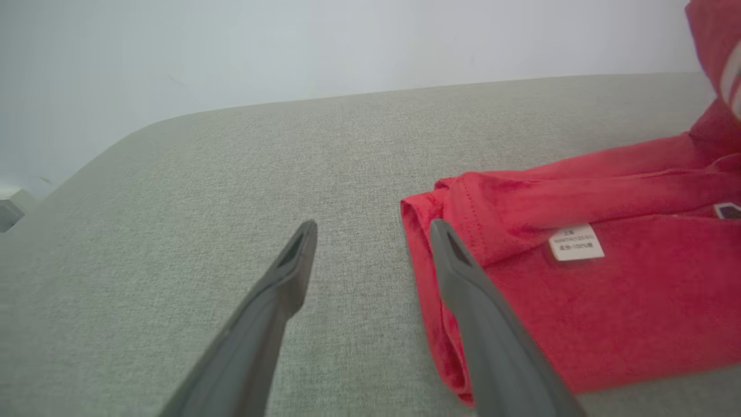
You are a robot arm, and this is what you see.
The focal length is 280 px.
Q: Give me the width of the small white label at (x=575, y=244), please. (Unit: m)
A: 0.019 m
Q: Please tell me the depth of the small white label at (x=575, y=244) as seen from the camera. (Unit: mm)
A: 155 mm
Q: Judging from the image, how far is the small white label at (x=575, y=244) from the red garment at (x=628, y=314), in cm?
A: 4.2 cm
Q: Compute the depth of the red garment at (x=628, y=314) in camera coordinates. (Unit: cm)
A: 13.0 cm
